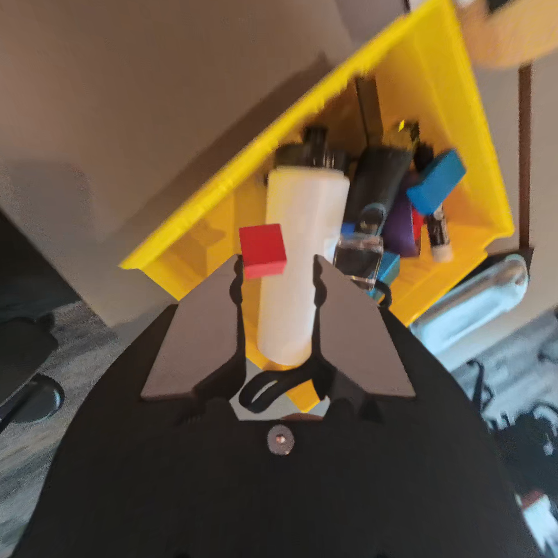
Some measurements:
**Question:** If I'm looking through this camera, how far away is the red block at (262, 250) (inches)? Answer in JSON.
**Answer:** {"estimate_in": 5.4}

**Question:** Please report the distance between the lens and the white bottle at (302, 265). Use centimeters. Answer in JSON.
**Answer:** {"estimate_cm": 20.1}

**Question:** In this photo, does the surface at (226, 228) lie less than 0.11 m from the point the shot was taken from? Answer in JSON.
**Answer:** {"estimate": false}

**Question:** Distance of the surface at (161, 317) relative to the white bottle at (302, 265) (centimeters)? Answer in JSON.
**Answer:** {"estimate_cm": 13.3}

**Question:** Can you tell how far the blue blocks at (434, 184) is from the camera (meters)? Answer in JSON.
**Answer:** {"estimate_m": 0.208}

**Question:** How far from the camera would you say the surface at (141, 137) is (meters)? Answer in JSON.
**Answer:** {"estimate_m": 0.216}

